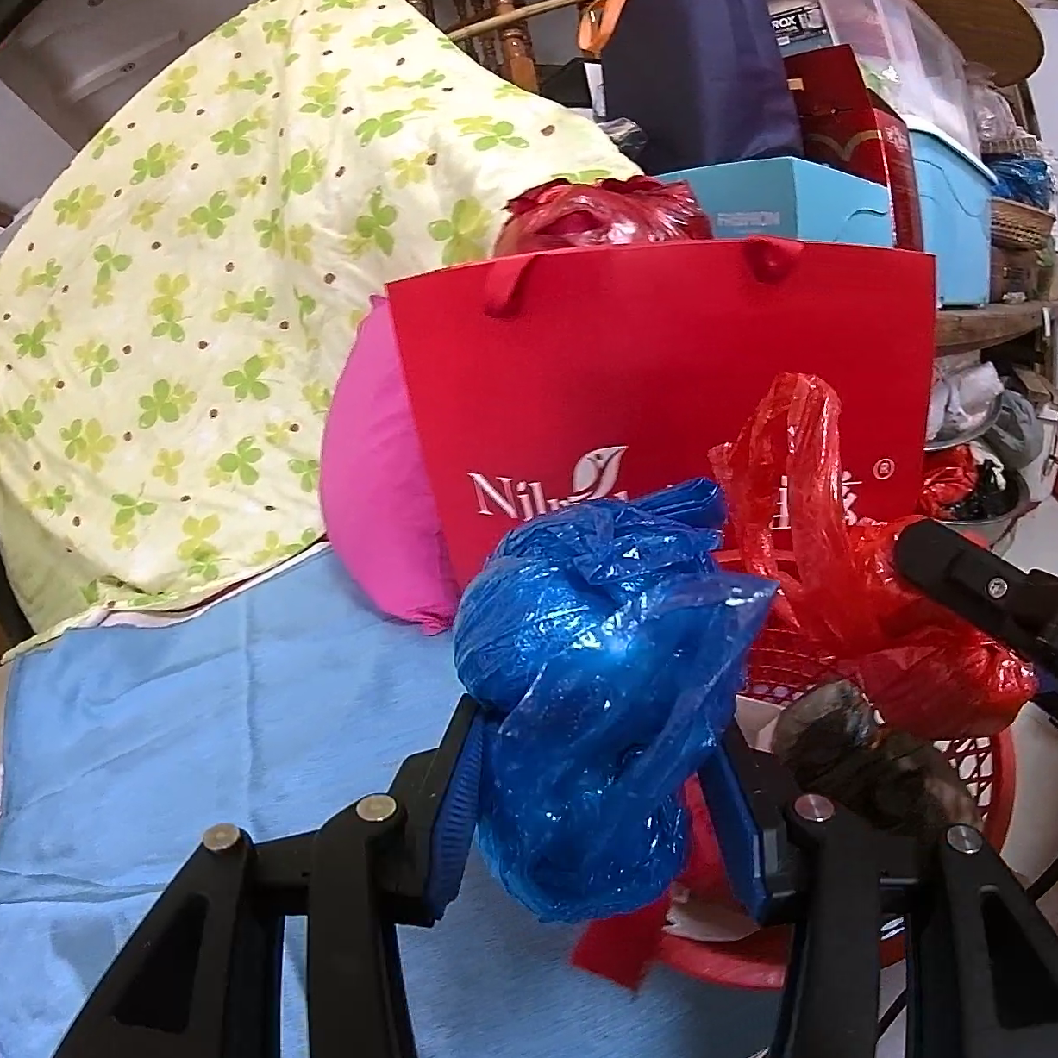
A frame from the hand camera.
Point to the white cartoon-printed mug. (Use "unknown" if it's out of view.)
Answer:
unknown
Give a pixel on the tall red paper bag, and its distance along the optical axis in mm. (Use "unknown" if it's out of view.)
Answer:
(665, 395), 262 millimetres
Find a clover-print quilt. Give the pixel, then the depth in mm. (Use "unknown" if it's out of view.)
Answer:
(181, 326), 720 millimetres
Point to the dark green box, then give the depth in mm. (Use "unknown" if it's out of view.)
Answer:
unknown
